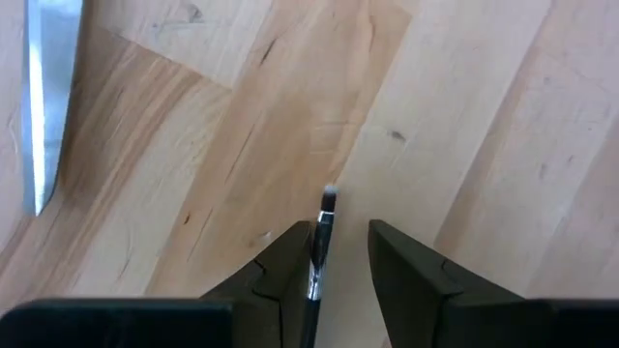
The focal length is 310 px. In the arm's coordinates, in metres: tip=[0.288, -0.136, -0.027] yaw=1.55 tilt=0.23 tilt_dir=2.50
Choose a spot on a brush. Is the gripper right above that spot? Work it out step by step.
Brush: at (319, 246)
Spot straight below the gripper: (341, 231)
Gap right in the picture ≈ -0.010 m
Gap up in the picture ≈ -0.001 m
Picture right, in the arm's axes = (cos(yaw), sin(yaw)) = (cos(1.55), sin(1.55)) = (0.021, 1.000)
Picture up, in the arm's axes = (-sin(yaw), cos(yaw)) = (-1.000, 0.021)
Move = gap right × picture right + gap up × picture up = -0.010 × (0.021, 1.000) + (-0.001) × (-1.000, 0.021) = (0.001, -0.010) m
New position = tip + move = (0.288, -0.136) + (0.001, -0.010) = (0.289, -0.146) m
Length of the move = √(0.001² + (-0.010)²) = 0.010 m
Lined up (within 0.02 m)? 0.010 < 0.02, so yes
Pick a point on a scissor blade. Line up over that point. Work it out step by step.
Scissor blade: at (48, 92)
Spot straight below the gripper: (341, 231)
Gap right in the picture ≈ -0.081 m
Gap up in the picture ≈ 0.045 m
Picture right, in the arm's axes = (cos(yaw), sin(yaw)) = (cos(1.55), sin(1.55)) = (0.021, 1.000)
Picture up, in the arm's axes = (-sin(yaw), cos(yaw)) = (-1.000, 0.021)
Move = gap right × picture right + gap up × picture up = -0.081 × (0.021, 1.000) + 0.045 × (-1.000, 0.021) = (-0.047, -0.080) m
New position = tip + move = (0.288, -0.136) + (-0.047, -0.080) = (0.241, -0.216) m
Length of the move = √((-0.047)² + (-0.080)²) = 0.093 m
Lined up to begin with (within 0.02 m)? 0.093 ≥ 0.02, so no
